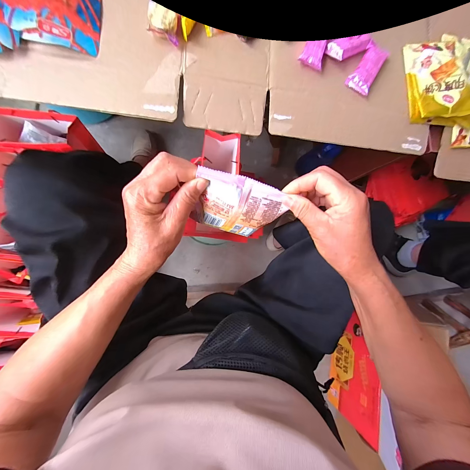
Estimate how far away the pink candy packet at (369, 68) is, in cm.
36.9
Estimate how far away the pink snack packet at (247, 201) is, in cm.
24.8
